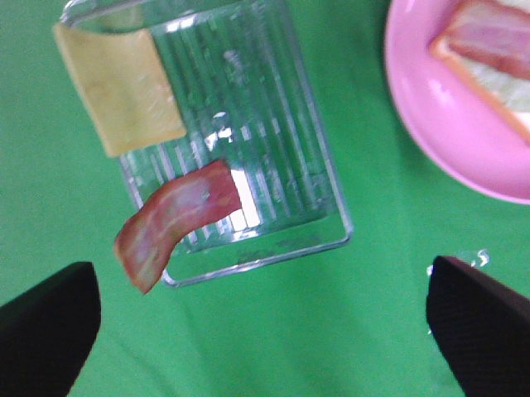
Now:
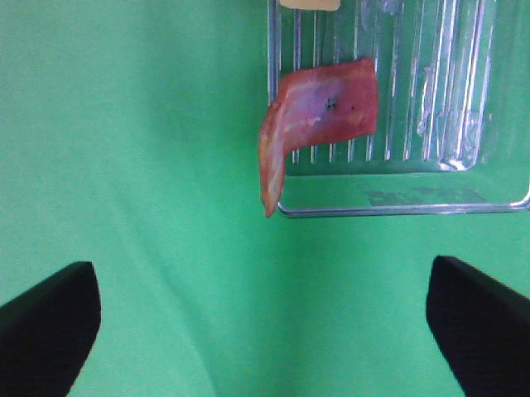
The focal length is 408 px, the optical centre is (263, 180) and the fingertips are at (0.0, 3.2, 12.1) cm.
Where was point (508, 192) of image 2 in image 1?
[335, 232]
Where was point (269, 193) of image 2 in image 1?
[139, 278]
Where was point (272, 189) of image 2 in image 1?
[143, 274]
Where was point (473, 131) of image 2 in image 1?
[318, 188]
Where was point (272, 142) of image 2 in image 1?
[133, 244]
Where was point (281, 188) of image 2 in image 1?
[162, 269]
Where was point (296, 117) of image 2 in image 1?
[180, 212]
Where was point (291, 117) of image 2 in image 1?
[175, 213]
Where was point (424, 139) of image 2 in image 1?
[283, 203]
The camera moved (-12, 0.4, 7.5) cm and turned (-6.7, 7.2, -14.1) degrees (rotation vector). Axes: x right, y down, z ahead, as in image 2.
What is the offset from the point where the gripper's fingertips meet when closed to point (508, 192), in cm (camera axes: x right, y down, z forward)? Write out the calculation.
Match in image 1: (335, 232)
Lens distortion: small
Without the rotation = (335, 232) rotated by (6.7, -7.2, 14.1) degrees = (274, 193)
Parallax in x = 274 - 508 = -234 px
Pixels from centre = 274 - 263 = 11 px
Depth = (focal length * move right - pixels from centre * move ahead) / parallax = (408 * (-12) - 11 * 7.5) / (-234) = (-4896 - 82.5) / (-234) = -4978.5 / (-234) = 21.3 cm
Right of the camera = (x - centre x) * depth / focal length = (508 - 263) * 21.3 / 408 = 12.8 cm
Down from the camera = (y - centre y) * depth / focal length = (192 - 180) * 21.3 / 408 = 0.6 cm
Offset = (right, down, depth) - fingertips = (12.8, 0.6, 21.3) - (0.0, 3.2, 12.1) = (12.8, -2.6, 9.2) cm
Between the fingers? no
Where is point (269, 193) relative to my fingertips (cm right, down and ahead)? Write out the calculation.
Match in image 1: (139, 278)
Lens distortion: small
Without the rotation = (139, 278) rotated by (6.7, -7.2, 14.1) degrees = (68, 192)
Parallax in x = 68 - 269 = -201 px
Pixels from centre = 68 - 263 = -195 px
Depth = (focal length * move right - pixels from centre * move ahead) / parallax = (408 * (-12) - (-195) * 7.5) / (-201) = (-4896 - (-1462.5)) / (-201) = -3433.5 / (-201) = 17.1 cm
Right of the camera = (x - centre x) * depth / focal length = (269 - 263) * 17.1 / 408 = 0.3 cm
Down from the camera = (y - centre y) * depth / focal length = (193 - 180) * 17.1 / 408 = 0.5 cm
Offset = (right, down, depth) - fingertips = (0.3, 0.5, 17.1) - (0.0, 3.2, 12.1) = (0.3, -2.7, 5.0) cm
Between the fingers? no
